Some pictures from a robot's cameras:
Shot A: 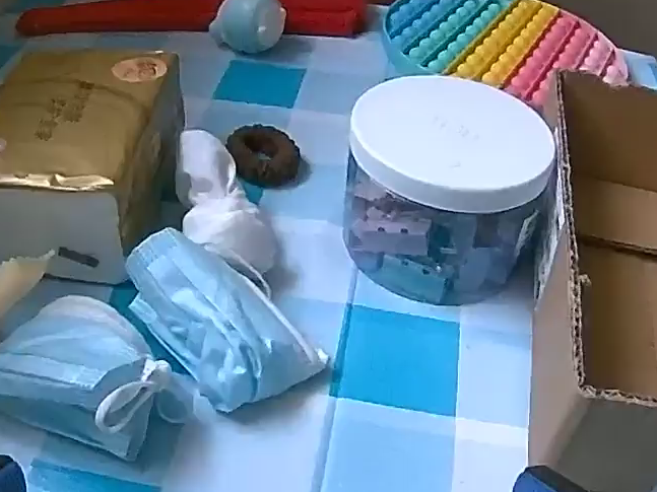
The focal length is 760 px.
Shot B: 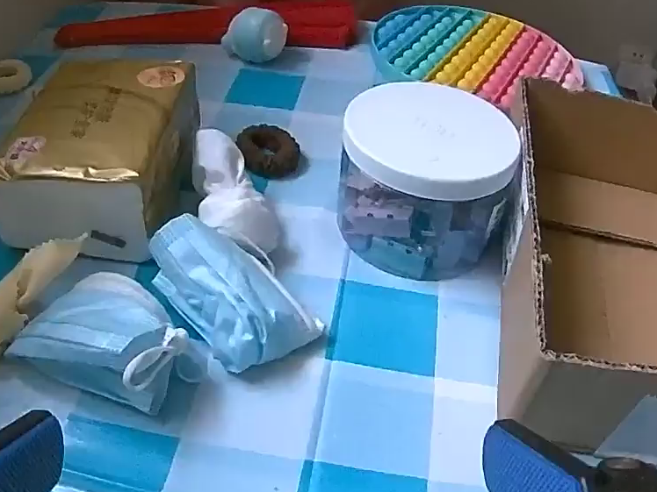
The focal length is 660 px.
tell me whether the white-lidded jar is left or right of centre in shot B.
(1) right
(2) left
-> (1)
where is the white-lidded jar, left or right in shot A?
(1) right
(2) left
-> (1)
